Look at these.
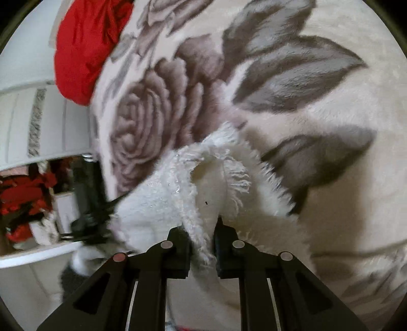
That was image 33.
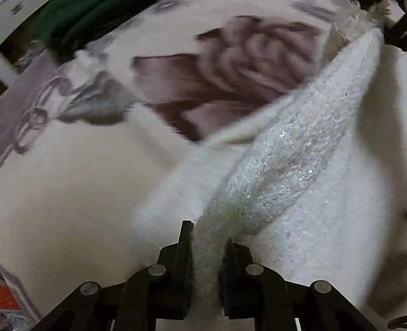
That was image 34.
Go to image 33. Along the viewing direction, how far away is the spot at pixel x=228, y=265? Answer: 65 mm
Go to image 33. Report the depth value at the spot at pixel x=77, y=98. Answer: 675 mm
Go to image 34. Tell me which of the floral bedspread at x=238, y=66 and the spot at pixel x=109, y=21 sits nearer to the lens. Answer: The floral bedspread at x=238, y=66
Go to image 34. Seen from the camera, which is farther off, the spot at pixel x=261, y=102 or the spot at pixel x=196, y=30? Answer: The spot at pixel x=196, y=30
